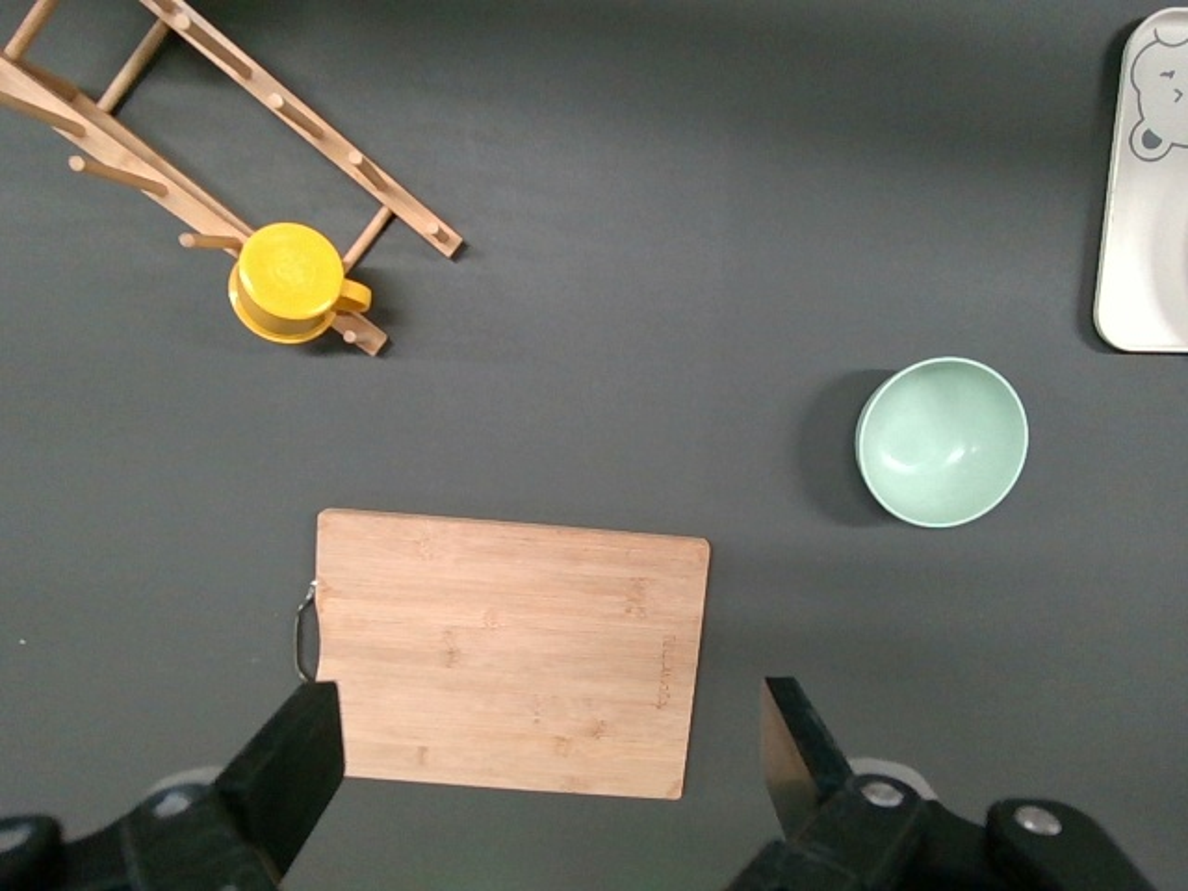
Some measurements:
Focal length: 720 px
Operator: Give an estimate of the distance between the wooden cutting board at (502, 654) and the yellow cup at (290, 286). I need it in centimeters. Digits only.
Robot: 34.1
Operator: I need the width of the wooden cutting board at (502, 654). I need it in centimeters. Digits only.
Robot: 32.3
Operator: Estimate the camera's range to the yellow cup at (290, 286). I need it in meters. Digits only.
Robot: 0.483
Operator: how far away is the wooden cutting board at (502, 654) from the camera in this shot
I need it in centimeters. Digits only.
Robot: 62.1
